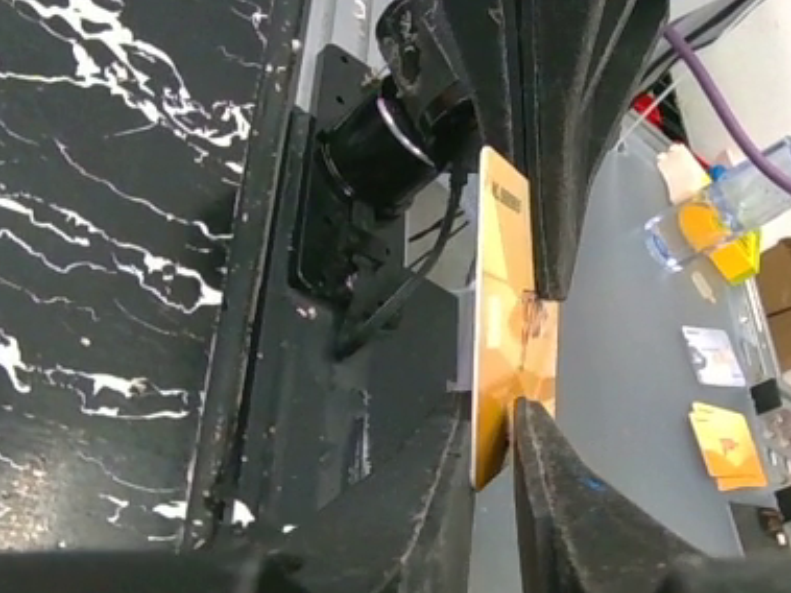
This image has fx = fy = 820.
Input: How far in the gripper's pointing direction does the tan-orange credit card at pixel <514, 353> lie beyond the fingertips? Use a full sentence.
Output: The fingertips would draw even with the tan-orange credit card at pixel <514, 353> after a forward move of 0.9 cm.
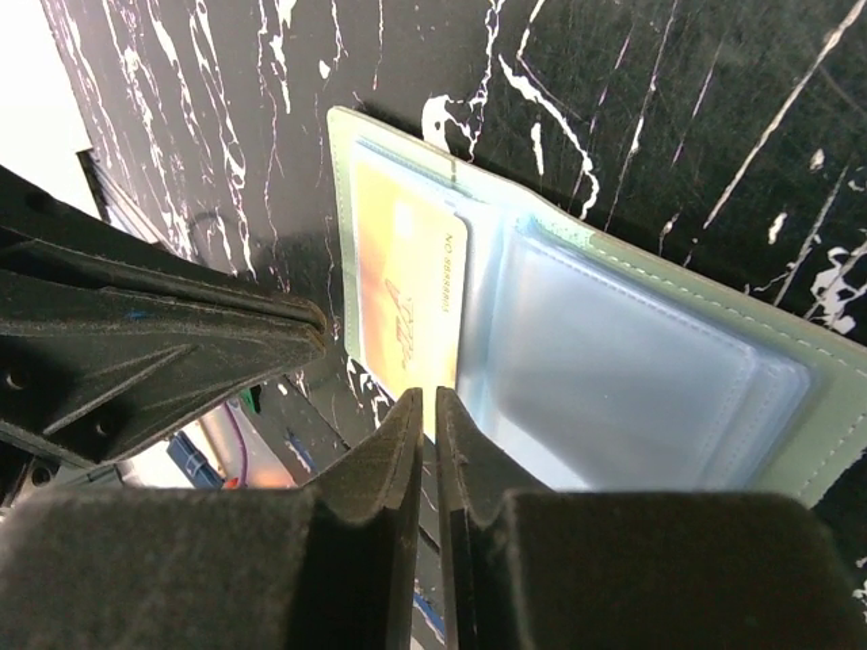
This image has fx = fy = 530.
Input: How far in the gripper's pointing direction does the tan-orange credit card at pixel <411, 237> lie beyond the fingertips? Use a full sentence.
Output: The fingertips would draw even with the tan-orange credit card at pixel <411, 237> after a forward move of 4.2 cm.
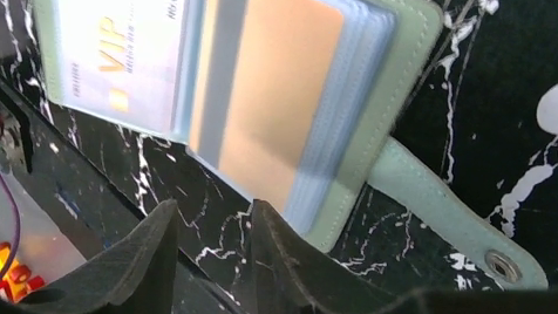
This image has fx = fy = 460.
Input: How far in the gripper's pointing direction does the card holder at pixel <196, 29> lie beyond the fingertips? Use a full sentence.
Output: The fingertips would draw even with the card holder at pixel <196, 29> after a forward move of 6.6 cm.
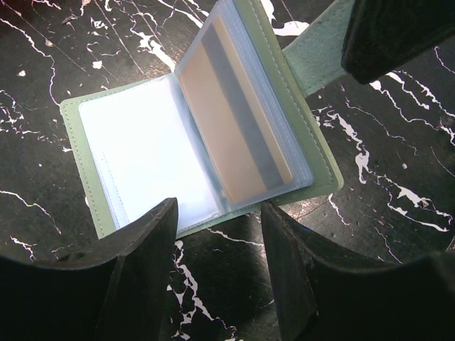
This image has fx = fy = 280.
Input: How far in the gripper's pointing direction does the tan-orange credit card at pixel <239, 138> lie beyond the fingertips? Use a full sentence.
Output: The fingertips would draw even with the tan-orange credit card at pixel <239, 138> after a forward move of 2.2 cm.
